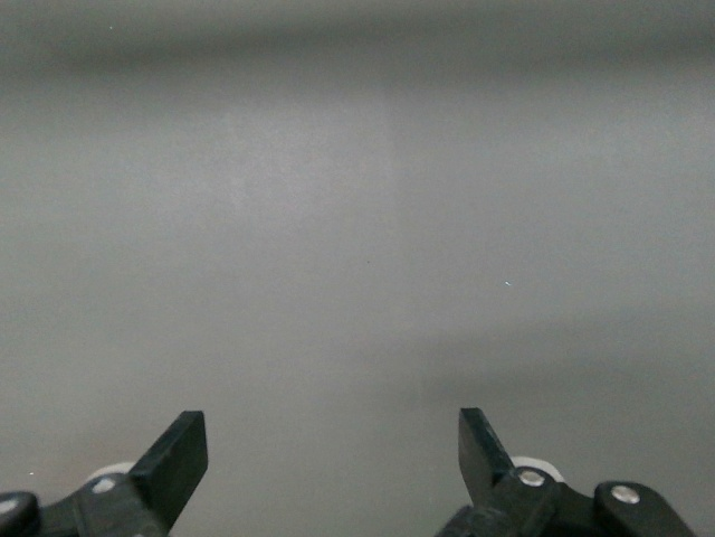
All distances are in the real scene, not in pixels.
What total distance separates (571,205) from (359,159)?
29.3 centimetres

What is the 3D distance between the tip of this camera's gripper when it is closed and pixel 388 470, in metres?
0.500

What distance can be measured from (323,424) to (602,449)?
0.396 meters

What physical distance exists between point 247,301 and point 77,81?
369mm

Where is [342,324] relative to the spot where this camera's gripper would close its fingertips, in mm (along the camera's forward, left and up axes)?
(432, 15, -9)

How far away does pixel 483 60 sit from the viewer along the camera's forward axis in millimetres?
566

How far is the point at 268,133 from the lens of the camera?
0.576 metres

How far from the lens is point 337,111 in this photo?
0.573 metres

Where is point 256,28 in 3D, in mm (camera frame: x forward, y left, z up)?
(564, 137, 321)

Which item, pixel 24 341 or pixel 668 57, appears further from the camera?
pixel 24 341

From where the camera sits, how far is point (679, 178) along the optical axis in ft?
1.894

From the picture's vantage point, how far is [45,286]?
59.4 cm

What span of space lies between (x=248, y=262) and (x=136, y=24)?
344mm

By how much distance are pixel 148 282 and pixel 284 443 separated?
0.964ft

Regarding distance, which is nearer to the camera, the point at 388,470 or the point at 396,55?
the point at 396,55

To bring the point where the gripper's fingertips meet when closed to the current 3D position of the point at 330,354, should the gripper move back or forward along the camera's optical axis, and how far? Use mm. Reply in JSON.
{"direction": "forward", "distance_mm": 435}

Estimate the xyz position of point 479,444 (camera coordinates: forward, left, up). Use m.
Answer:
(0.124, -0.034, -0.049)

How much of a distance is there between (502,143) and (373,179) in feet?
0.583

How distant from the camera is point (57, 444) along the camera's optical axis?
0.613 m

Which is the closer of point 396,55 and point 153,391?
point 396,55

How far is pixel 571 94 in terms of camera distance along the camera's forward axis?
1.867 feet

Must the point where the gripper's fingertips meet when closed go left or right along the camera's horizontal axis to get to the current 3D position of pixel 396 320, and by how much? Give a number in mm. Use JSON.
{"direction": "right", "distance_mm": 58}

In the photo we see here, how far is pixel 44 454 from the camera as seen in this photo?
2.014ft

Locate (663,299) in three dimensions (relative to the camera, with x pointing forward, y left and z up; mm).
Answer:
(591, -416, -36)

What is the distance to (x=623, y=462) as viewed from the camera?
0.608 meters
